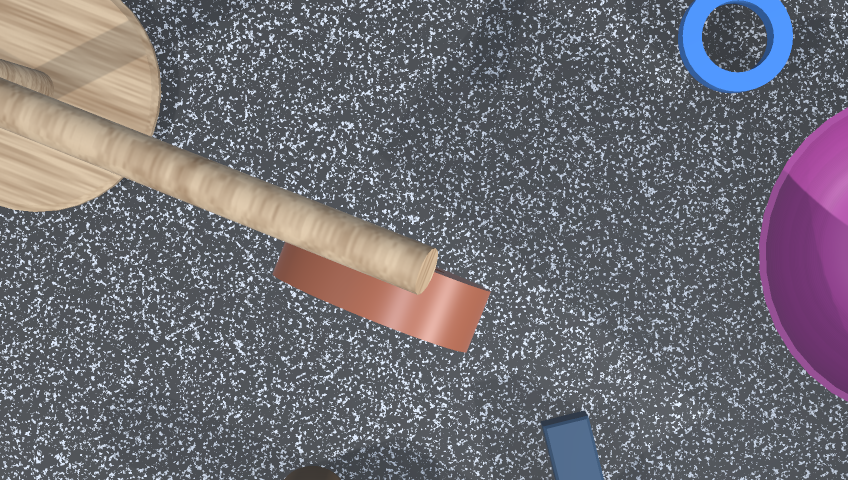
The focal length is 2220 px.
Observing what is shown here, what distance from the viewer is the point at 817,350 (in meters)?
0.99

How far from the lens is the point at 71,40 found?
992 mm

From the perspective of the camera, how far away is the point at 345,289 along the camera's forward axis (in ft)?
2.04

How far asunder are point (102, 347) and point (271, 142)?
121 millimetres

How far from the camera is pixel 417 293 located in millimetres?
599

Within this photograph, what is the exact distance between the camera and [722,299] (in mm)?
1008

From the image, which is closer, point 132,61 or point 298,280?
point 298,280

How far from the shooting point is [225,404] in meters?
1.01

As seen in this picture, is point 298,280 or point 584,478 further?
point 584,478

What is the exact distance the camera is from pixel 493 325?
3.309ft

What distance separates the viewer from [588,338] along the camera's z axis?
3.310ft

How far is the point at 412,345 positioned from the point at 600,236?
0.10 m

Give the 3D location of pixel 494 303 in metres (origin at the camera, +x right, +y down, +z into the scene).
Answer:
(0.032, 0.029, 1.008)

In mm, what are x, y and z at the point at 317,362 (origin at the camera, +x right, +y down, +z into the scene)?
(-48, 56, 1009)

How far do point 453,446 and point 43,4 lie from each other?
27.1cm

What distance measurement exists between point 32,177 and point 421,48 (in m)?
0.18

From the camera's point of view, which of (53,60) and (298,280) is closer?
(298,280)

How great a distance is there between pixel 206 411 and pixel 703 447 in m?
0.23

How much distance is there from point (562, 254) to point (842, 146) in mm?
134

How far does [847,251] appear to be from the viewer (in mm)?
1004

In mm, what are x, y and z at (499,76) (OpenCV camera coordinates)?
(34, -74, 1006)
